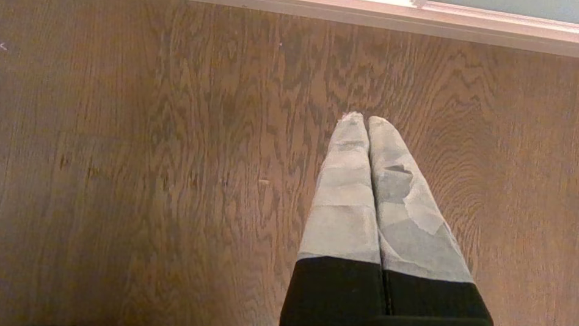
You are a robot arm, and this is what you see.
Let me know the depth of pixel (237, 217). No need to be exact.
Around 0.58 metres.

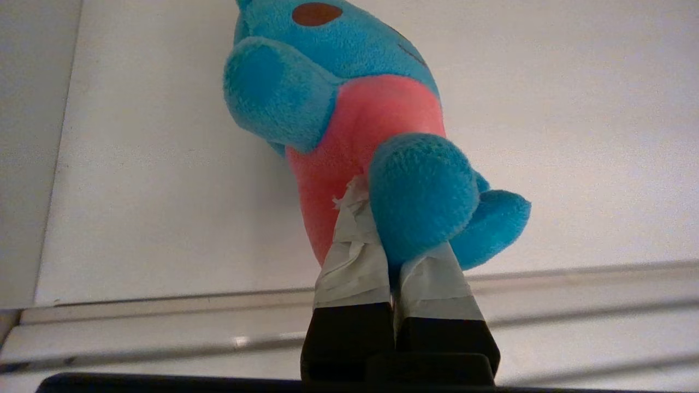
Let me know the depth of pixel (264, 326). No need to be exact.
Around 0.21 metres.

